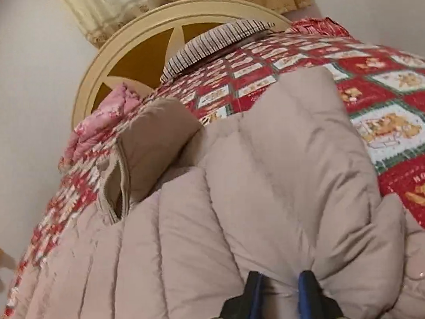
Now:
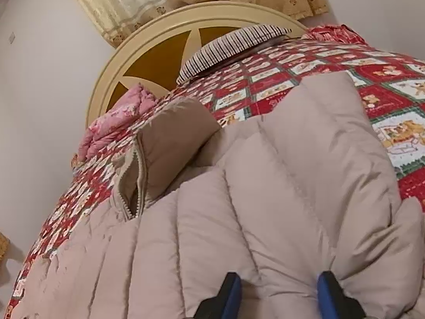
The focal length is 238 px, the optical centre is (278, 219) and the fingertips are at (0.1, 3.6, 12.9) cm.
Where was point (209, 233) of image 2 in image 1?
[190, 235]
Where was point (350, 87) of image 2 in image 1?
[328, 83]
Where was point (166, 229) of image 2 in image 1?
[148, 231]
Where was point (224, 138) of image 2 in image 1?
[205, 137]
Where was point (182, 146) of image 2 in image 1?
[163, 147]
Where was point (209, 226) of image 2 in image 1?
[190, 228]
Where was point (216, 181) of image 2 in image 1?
[197, 182]
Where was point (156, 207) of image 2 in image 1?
[139, 210]
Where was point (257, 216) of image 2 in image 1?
[237, 217]
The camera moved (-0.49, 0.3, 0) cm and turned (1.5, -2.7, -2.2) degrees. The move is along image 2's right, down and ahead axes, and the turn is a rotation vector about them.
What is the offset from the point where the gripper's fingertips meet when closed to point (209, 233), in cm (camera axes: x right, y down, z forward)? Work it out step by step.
In image 1: (190, 235)
Lens distortion: small
Without the rotation = (190, 235) rotated by (-1.5, 2.7, 2.2) degrees = (202, 238)
Shift in x = 202 − 209 = -7 px, too small to triangulate
Depth by eye ≈ 13.7 cm
Right of the camera ≈ -4.1 cm
Down from the camera ≈ 0.9 cm
From the fingertips = (right, down, depth) − fingertips = (-4.1, 0.9, 13.7) − (0.1, 3.6, 12.9) = (-4.2, -2.7, 0.8) cm
Between the fingers? no
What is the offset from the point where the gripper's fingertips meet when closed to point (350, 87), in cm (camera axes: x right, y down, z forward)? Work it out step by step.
In image 1: (328, 83)
Lens distortion: too large to triangulate
Depth by eye ≈ 14.9 cm
Right of the camera ≈ 5.3 cm
Down from the camera ≈ -9.6 cm
From the fingertips = (right, down, depth) − fingertips = (5.3, -9.6, 14.9) − (0.1, 3.6, 12.9) = (5.2, -13.2, 2.0) cm
Between the fingers? no
